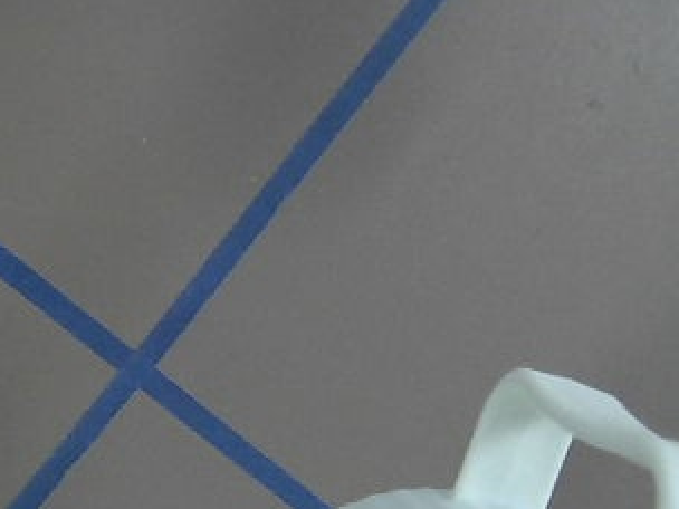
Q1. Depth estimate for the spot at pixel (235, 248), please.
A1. Approx. 39.0 cm.

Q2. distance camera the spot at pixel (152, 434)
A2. Approx. 38.7 cm.

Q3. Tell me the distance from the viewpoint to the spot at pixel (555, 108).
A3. Approx. 41.2 cm.

